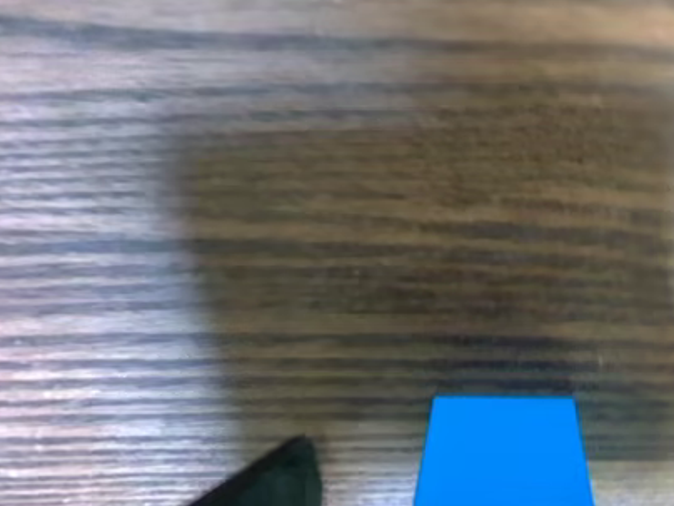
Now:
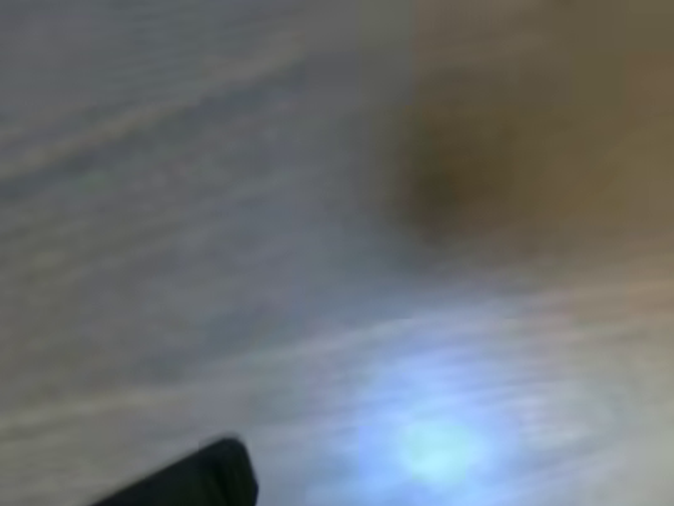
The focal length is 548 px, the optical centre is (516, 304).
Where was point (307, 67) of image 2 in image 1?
out of view
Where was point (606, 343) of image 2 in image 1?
out of view
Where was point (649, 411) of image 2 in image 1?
out of view
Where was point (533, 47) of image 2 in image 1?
out of view
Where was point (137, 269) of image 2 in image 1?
out of view
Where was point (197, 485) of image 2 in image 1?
on the gripper
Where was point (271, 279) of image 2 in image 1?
out of view
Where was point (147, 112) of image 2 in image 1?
out of view
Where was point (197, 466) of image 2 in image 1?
on the gripper
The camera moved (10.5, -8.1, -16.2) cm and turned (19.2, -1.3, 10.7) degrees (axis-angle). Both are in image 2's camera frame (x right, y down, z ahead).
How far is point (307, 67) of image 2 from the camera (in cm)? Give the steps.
Match in image 1: out of view, so can't triangulate
Estimated depth ≈ 23.6 cm
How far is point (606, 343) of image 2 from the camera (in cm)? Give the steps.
Match in image 1: out of view, so can't triangulate
Estimated depth ≈ 25.3 cm
